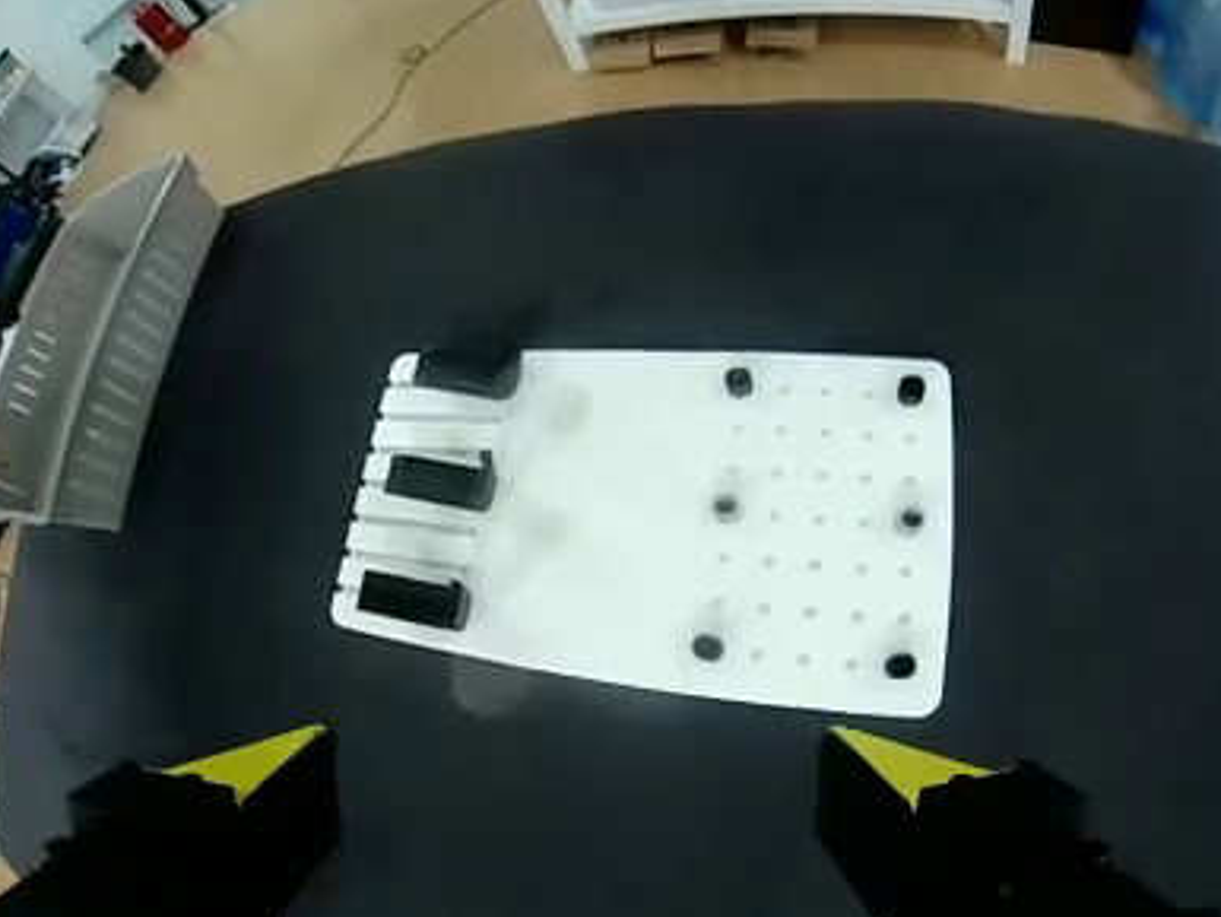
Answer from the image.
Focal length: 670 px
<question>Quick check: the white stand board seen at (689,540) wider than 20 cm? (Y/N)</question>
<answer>N</answer>
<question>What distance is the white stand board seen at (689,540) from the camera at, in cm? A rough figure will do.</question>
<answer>29 cm</answer>
